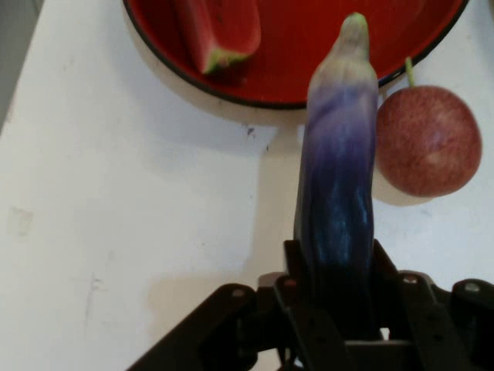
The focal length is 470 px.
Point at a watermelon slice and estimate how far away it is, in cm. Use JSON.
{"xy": [220, 28], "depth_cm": 26.6}
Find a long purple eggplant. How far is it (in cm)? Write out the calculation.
Position in the image: (333, 216)
Opposite edges: (299, 175), (372, 176)
Size in pixels = √((372 − 299)² + (176 − 175)²) = 73 px
Actual size ≈ 2.5 cm
Depth = focal length × actual size ÷ size in pixels = 470 × 2.5 ÷ 73 = 16.1 cm
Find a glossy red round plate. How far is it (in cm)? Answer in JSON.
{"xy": [405, 27], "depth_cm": 31.8}
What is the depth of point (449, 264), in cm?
29.8
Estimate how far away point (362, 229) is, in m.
0.151
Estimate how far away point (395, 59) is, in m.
0.298
